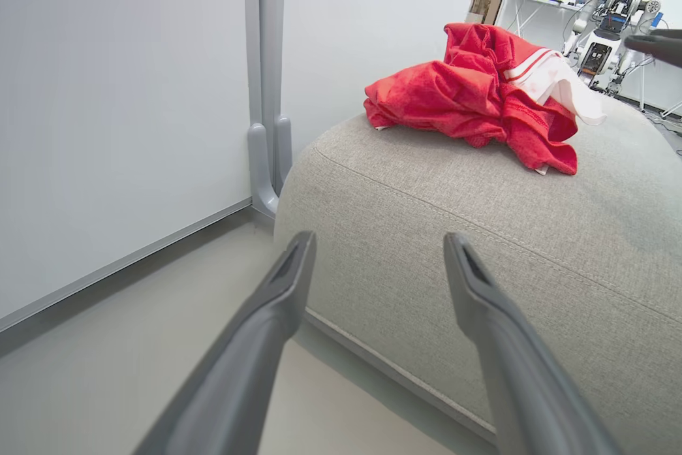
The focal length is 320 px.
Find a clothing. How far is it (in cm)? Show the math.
Position in the image: (470, 95)
Endpoints: (473, 145), (503, 30)
Span in the image = sqrt((503 - 473)^2 + (145 - 30)^2) = 119 px
Real span: about 12.9 cm
Distance from the camera = focal length * real span / span in the image = 320 * 12.9 / 119 = 34.7 cm
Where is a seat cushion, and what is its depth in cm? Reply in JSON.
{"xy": [609, 247], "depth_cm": 28.0}
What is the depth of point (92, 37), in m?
0.34
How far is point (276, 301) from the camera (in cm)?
7.5
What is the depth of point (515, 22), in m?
3.22
